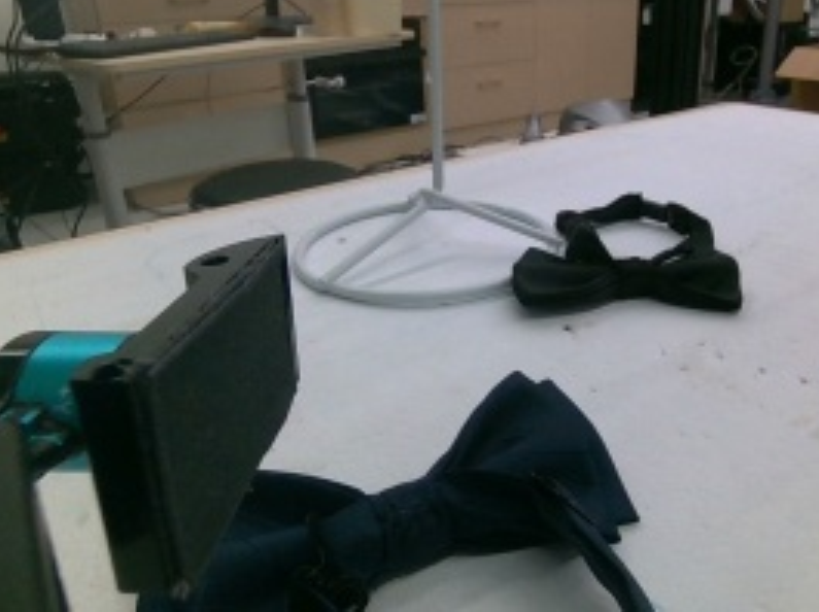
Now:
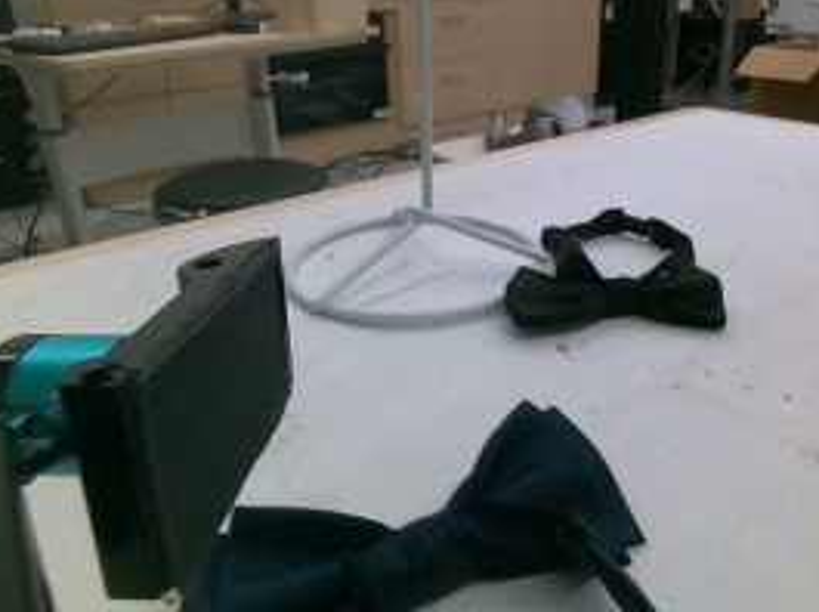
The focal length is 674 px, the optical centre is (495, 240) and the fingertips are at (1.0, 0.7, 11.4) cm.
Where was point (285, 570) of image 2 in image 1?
[253, 532]
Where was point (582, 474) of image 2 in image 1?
[574, 448]
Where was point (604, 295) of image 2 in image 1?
[614, 275]
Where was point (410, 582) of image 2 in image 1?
[381, 549]
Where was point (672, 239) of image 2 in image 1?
[690, 223]
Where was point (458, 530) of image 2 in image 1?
[436, 498]
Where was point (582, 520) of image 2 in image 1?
[563, 489]
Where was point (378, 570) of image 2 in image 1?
[347, 534]
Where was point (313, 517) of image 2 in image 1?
[285, 479]
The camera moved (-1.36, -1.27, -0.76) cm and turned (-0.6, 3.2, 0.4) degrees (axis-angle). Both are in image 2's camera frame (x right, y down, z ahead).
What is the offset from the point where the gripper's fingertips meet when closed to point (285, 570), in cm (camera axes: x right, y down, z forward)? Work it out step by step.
In image 1: (253, 532)
Lens distortion: small
Corrected for the turn = (253, 532) rotated by (0.6, -3.2, -0.4) degrees = (213, 532)
Shift in x = 213 − 285 = -72 px
Pixels from centre = 213 − 495 = -282 px
Depth = (focal length × move right − pixels from centre × move ahead) ÷ shift = (674 × (-1.36) − (-282) × (-0.76)) ÷ (-72) = (-916.64 − 214.32) ÷ (-72) = -1130.96 ÷ (-72) = 15.7 cm
Right of the camera = (x − centre x) × depth ÷ focal length = (285 − 495) × 15.7 ÷ 674 = -4.9 cm
Down from the camera = (y − centre y) × depth ÷ focal length = (570 − 240) × 15.7 ÷ 674 = 7.7 cm
Offset = (right, down, depth) − fingertips = (-4.9, 7.7, 15.7) − (1.0, 0.7, 11.4) = (-5.9, 7.0, 4.3) cm
Between the fingers? no
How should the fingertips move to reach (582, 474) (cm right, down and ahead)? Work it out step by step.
In image 1: (574, 448)
Lens distortion: small
Corrected for the turn = (574, 448) rotated by (0.6, -3.2, -0.4) degrees = (537, 439)
Shift in x = 537 − 582 = -45 px
Pixels from centre = 537 − 495 = 42 px
Depth = (focal length × move right − pixels from centre × move ahead) ÷ shift = (674 × (-1.36) − 42 × (-0.76)) ÷ (-45) = (-916.64 − (-31.92)) ÷ (-45) = -884.72 ÷ (-45) = 19.7 cm
Right of the camera = (x − centre x) × depth ÷ focal length = (582 − 495) × 19.7 ÷ 674 = 2.5 cm
Down from the camera = (y − centre y) × depth ÷ focal length = (474 − 240) × 19.7 ÷ 674 = 6.8 cm
Offset = (right, down, depth) − fingertips = (2.5, 6.8, 19.7) − (1.0, 0.7, 11.4) = (1.5, 6.1, 8.3) cm
Between the fingers? no
